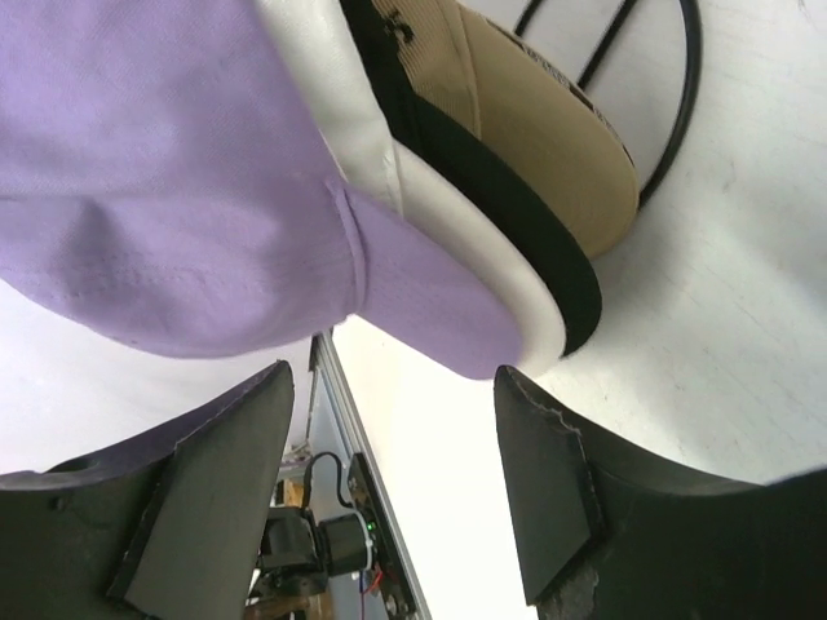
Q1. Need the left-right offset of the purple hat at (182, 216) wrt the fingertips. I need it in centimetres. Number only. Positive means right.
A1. -5.8

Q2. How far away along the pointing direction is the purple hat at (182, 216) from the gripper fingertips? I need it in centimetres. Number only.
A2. 2.8

